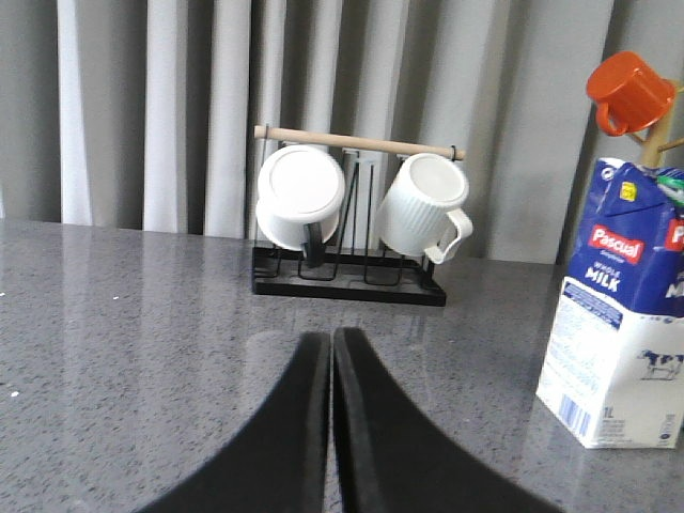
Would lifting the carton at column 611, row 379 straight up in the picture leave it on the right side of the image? yes
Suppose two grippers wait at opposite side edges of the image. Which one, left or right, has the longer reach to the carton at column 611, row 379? left
